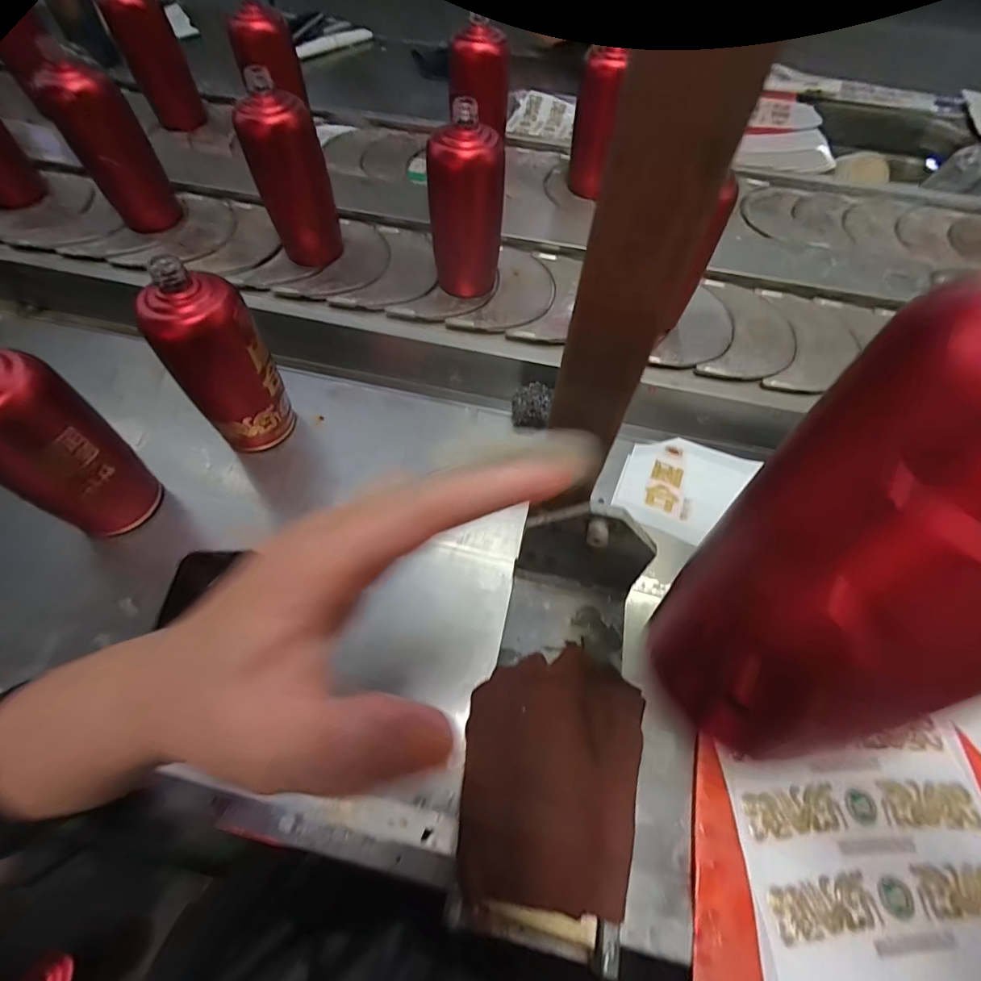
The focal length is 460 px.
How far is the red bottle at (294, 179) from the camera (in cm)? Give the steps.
Edge pixels: (251, 66), (325, 266)
True size ≈ 25.7 cm
Size in pixels = √((325 − 251)² + (266 − 66)²) = 213 px
Distance = focal length × true size / size in pixels = 460 × 25.7 / 213 = 55.5 cm
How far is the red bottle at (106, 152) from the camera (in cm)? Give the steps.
Edge pixels: (48, 53), (175, 226)
True size ≈ 27.2 cm
Size in pixels = √((175 − 48)² + (226 − 53)²) = 215 px
Distance = focal length × true size / size in pixels = 460 × 27.2 / 215 = 58.2 cm
